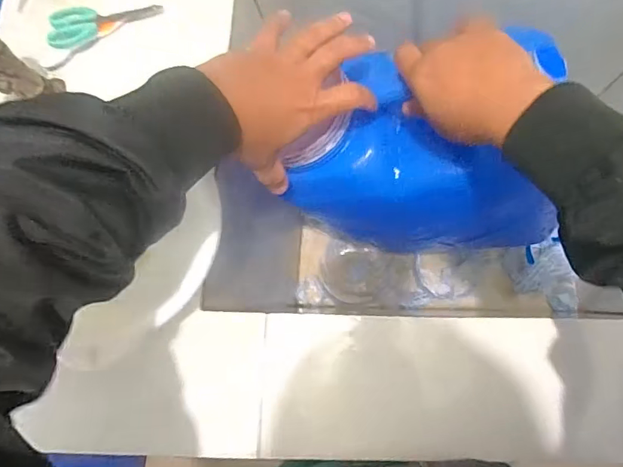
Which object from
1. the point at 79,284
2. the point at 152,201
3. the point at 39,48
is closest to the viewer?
the point at 79,284

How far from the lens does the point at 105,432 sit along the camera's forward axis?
1.439ft

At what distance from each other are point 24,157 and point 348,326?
1.047ft

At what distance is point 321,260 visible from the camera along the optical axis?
0.885 m

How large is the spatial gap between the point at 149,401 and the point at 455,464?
0.907ft

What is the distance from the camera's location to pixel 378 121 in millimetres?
479

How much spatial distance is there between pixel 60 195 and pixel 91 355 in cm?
25.2

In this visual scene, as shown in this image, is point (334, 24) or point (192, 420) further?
point (192, 420)

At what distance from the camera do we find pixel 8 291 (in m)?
0.203

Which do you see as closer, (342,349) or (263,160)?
(263,160)

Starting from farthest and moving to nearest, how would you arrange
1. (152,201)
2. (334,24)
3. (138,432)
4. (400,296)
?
(400,296) → (138,432) → (334,24) → (152,201)

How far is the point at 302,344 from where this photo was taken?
0.469 meters

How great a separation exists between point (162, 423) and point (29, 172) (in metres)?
0.302

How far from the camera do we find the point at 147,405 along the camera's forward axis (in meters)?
0.460

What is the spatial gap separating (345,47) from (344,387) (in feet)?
1.048

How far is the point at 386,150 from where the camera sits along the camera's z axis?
48.9 centimetres

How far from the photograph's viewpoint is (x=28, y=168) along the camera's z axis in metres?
0.235

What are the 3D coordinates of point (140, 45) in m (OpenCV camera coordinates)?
(-0.210, -0.235, 0.602)

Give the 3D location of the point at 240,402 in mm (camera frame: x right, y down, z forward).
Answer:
(-65, 158, 466)

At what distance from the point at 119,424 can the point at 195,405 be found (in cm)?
6.3

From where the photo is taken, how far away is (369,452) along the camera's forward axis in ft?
1.531

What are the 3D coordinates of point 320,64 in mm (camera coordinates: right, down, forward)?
(9, -143, 393)

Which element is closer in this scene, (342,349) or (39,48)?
(342,349)
